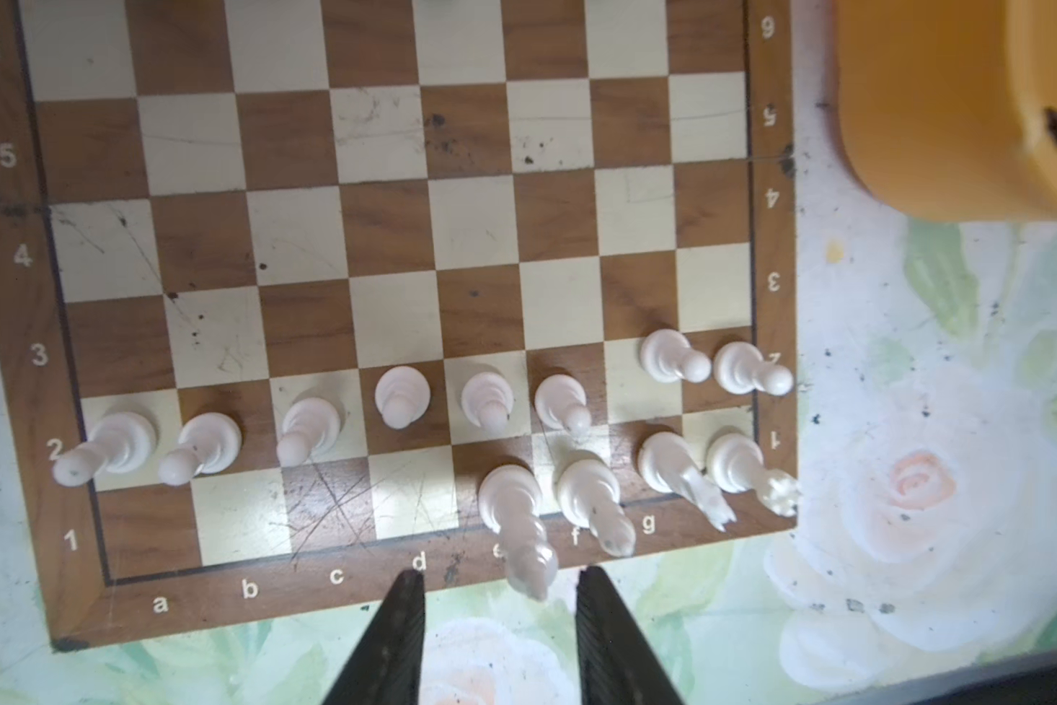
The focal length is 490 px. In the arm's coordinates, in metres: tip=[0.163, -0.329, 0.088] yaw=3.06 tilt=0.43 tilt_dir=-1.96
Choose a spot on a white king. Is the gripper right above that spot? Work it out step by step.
White king: at (514, 512)
Where the gripper would land: (472, 483)
Gap right in the picture: about 0.010 m
Gap up in the picture: about -0.001 m
Picture right, in the arm's axes = (cos(yaw), sin(yaw)) = (cos(3.06), sin(3.06)) = (-0.997, 0.082)
Picture up, in the arm's axes = (-sin(yaw), cos(yaw)) = (-0.082, -0.997)
Move = gap right * picture right + gap up * picture up = 0.010 * (-0.997, 0.082) + (-0.001) * (-0.082, -0.997) = (-0.010, 0.002) m
Goal = tip + move = (0.163, -0.329) + (-0.010, 0.002) = (0.153, -0.327) m
Length of the move = sqrt((-0.010)^2 + 0.002^2) = 0.010 m
Lined up (within 0.02 m)? 0.010 < 0.02, so yes
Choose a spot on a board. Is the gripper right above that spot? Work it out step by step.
Board: at (399, 206)
Where the gripper would land: (472, 483)
Gap right in the picture: about -0.022 m
Gap up in the picture: about 0.081 m
Picture right, in the arm's axes = (cos(yaw), sin(yaw)) = (cos(3.06), sin(3.06)) = (-0.997, 0.082)
Picture up, in the arm's axes = (-sin(yaw), cos(yaw)) = (-0.082, -0.997)
Move = gap right * picture right + gap up * picture up = -0.022 * (-0.997, 0.082) + 0.081 * (-0.082, -0.997) = (0.015, -0.083) m
Goal = tip + move = (0.163, -0.329) + (0.015, -0.083) = (0.178, -0.412) m
Length of the move = sqrt(0.015^2 + (-0.083)^2) = 0.084 m
Lined up (within 0.02 m)? 0.084 >= 0.02, so no
